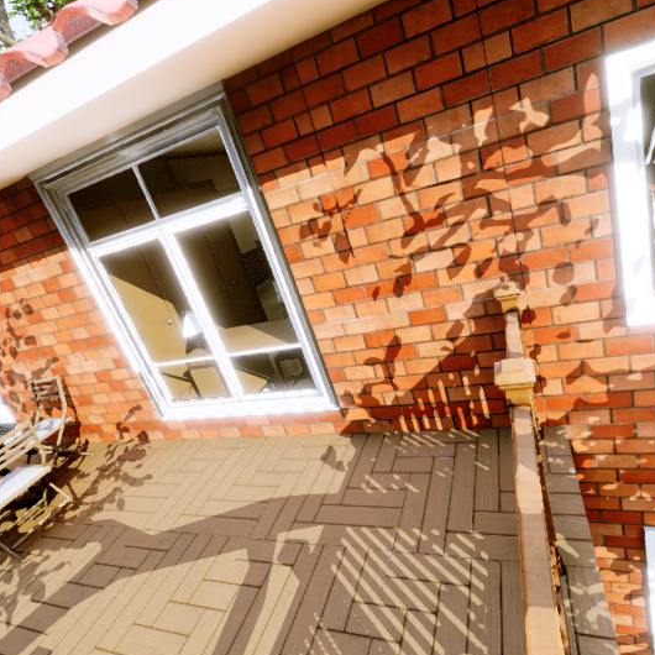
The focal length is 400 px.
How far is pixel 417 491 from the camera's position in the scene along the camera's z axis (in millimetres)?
2549

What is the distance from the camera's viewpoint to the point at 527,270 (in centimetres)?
225

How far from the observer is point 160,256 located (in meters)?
4.37

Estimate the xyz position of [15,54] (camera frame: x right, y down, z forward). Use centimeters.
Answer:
(-157, -139, 205)

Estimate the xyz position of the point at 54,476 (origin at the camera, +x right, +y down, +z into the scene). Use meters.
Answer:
(-2.80, 1.53, 4.39)

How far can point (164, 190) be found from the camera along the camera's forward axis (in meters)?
4.53

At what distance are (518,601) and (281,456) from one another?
201 cm

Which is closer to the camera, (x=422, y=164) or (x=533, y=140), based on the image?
(x=533, y=140)

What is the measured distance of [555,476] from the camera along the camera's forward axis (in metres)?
2.28

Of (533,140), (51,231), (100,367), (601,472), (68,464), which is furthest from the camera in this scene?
(68,464)

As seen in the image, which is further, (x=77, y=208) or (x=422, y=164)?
(x=77, y=208)

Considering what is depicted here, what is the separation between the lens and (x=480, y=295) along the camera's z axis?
2.42m

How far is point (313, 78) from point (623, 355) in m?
2.45

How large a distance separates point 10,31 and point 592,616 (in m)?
31.2

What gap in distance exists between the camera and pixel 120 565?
113 inches

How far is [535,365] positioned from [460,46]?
190 centimetres

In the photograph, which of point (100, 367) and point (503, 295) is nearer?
point (503, 295)

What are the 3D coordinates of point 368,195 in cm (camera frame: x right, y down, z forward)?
(26, -82, 240)

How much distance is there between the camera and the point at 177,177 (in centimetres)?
521

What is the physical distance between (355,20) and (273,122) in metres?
0.72

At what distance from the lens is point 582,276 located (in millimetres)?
2153

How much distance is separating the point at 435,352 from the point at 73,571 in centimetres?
296

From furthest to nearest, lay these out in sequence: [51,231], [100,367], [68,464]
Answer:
[68,464] → [100,367] → [51,231]
